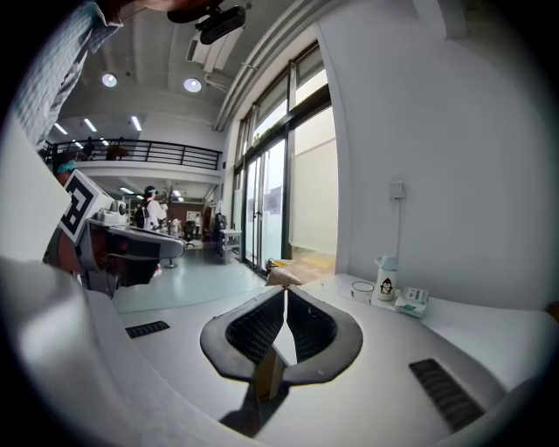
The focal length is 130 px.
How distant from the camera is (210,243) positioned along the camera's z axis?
3397 millimetres

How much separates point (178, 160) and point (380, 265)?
532.1cm

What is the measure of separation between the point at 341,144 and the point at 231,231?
2.749 m

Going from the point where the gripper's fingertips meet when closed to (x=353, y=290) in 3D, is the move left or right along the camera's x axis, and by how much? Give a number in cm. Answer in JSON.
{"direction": "right", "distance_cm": 23.9}

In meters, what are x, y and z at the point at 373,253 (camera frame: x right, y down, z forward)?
(0.503, 0.182, 0.666)

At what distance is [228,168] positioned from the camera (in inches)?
140.78

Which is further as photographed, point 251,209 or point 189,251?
point 189,251

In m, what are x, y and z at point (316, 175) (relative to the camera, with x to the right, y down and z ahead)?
(0.347, -0.512, 1.407)

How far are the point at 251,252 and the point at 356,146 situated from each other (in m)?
2.483

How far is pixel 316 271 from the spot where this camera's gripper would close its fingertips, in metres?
0.896

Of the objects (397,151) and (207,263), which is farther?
(207,263)

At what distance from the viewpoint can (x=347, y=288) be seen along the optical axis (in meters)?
0.558

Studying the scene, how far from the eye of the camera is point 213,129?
3.890 metres

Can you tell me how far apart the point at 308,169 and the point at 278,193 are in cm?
60.5

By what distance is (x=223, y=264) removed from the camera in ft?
9.445

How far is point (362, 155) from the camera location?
71.9 centimetres

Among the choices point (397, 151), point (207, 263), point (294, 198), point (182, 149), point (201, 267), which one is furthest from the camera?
point (182, 149)

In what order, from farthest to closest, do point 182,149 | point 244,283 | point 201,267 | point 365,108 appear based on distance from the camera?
1. point 182,149
2. point 201,267
3. point 244,283
4. point 365,108

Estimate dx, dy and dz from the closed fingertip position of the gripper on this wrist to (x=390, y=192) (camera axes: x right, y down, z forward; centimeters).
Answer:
(57.7, -21.2, 48.9)

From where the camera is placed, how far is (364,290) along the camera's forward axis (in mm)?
369

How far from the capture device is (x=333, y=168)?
1.226 m

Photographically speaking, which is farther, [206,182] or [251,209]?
[206,182]

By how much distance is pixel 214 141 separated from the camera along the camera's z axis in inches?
156.81

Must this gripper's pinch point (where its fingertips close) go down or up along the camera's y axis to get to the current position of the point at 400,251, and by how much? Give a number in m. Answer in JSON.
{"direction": "down", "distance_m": 0.099}

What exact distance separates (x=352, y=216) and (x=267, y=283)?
0.751 metres

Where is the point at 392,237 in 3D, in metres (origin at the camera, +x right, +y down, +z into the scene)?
(0.569, 0.081, 0.589)

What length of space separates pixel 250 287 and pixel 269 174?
188.7cm
